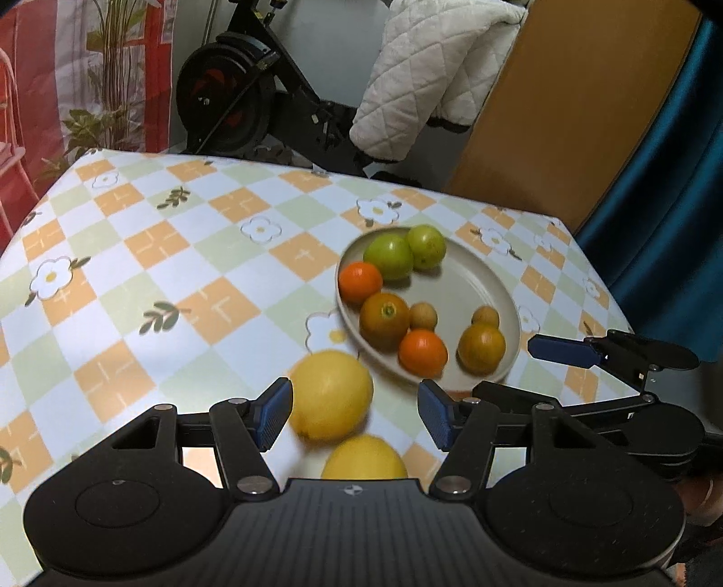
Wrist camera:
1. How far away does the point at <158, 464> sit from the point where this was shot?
60 millimeters
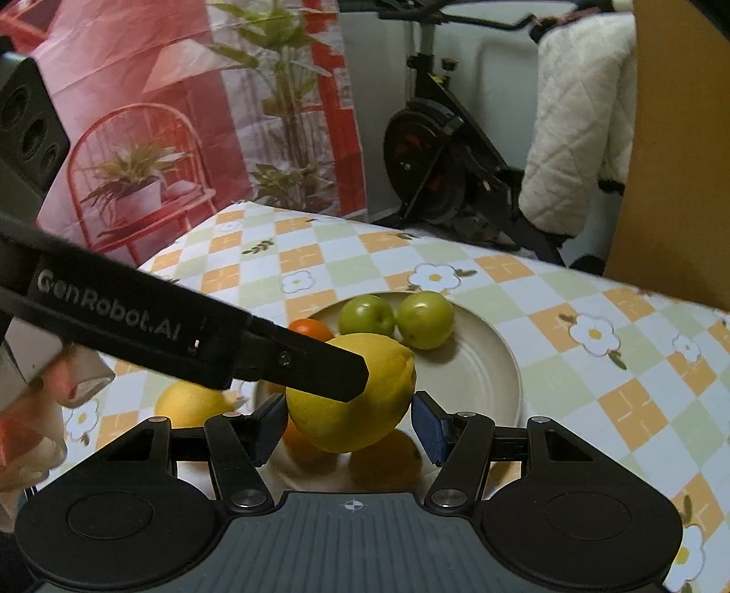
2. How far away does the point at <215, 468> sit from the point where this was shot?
66 millimeters
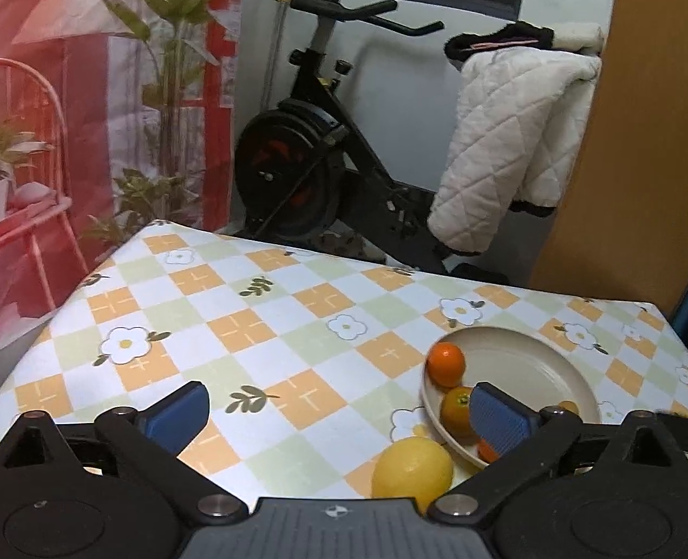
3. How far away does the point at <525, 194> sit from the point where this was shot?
848 millimeters
